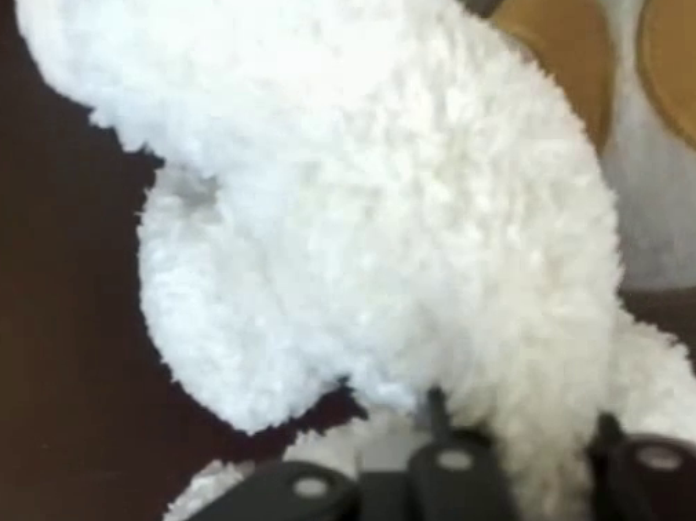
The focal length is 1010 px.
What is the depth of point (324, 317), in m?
0.155
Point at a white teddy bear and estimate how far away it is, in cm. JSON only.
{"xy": [367, 182], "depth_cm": 14.9}
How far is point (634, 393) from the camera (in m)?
0.149
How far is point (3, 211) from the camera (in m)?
0.318
